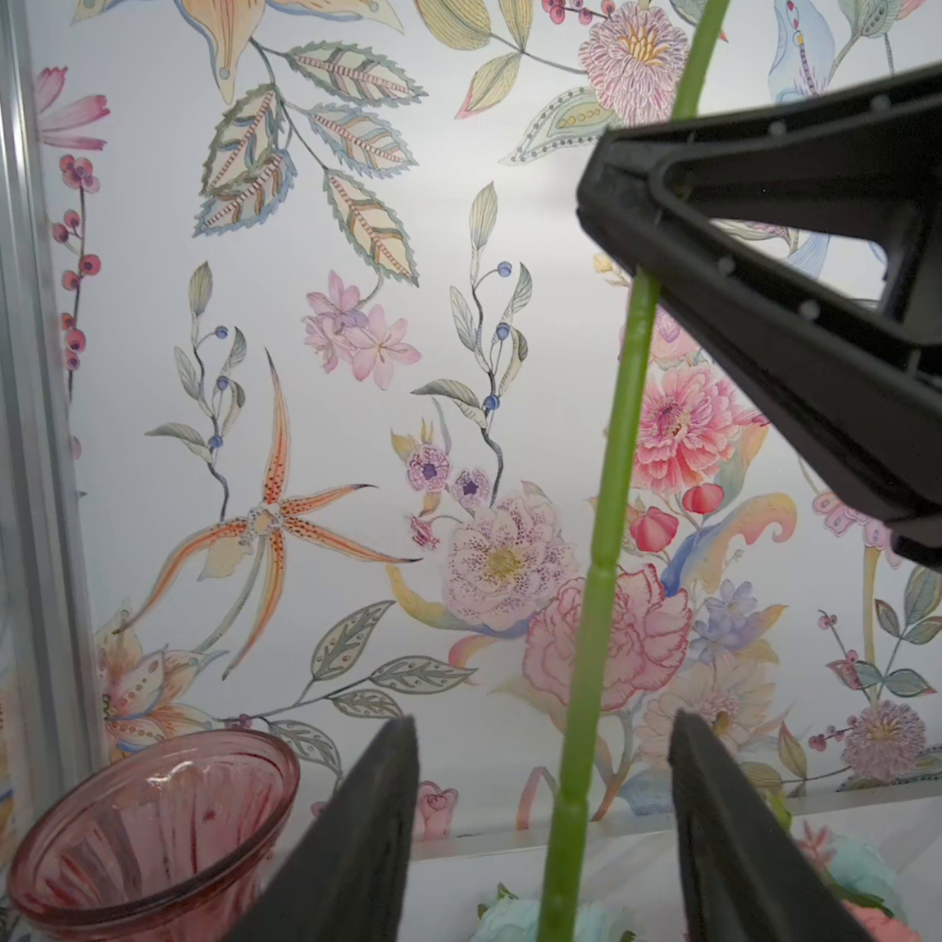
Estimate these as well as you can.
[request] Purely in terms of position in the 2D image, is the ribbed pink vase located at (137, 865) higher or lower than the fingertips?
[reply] lower
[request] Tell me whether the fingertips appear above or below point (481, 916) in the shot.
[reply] above
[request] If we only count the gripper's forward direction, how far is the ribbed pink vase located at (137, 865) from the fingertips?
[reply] 73 millimetres
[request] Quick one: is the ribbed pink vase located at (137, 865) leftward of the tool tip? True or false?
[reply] true
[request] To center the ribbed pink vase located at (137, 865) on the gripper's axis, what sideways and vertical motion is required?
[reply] 178 millimetres to the left / 175 millimetres down
